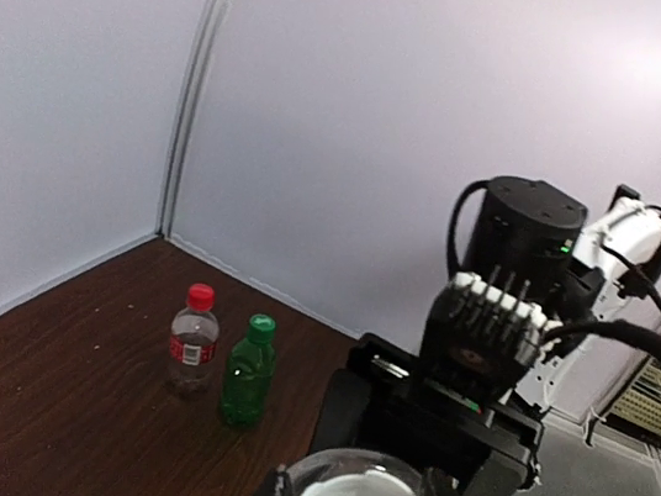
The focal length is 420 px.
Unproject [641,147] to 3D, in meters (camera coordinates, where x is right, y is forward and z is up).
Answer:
(0.504, 0.532, 0.174)

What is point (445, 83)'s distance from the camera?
0.62 m

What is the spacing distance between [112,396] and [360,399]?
0.44 m

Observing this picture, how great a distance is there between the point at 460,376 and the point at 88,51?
656mm

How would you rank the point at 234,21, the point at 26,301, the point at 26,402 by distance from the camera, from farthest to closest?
1. the point at 234,21
2. the point at 26,301
3. the point at 26,402

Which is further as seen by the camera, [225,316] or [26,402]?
[225,316]

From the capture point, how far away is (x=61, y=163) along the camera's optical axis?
1.824 feet

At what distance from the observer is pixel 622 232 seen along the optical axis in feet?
1.06

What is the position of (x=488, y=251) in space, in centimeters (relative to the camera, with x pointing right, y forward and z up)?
(8.0, 20.0, -0.1)

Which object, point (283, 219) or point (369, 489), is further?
point (283, 219)

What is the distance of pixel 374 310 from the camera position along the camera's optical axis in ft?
2.57

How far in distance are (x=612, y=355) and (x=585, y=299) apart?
0.56 m

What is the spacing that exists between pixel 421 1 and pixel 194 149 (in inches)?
20.81

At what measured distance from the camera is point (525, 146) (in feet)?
1.99

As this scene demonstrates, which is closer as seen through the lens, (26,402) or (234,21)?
(26,402)

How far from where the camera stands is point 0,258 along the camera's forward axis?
0.50 metres

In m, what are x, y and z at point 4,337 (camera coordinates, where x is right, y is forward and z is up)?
(-0.475, 0.465, -0.119)

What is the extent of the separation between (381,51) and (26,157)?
0.58 meters

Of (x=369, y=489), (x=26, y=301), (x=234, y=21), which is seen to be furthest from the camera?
(x=234, y=21)

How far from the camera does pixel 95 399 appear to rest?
0.45 metres

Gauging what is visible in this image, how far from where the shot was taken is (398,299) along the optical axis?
0.76 meters

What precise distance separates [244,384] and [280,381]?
0.14 metres

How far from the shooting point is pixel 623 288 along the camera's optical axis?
15.75 inches
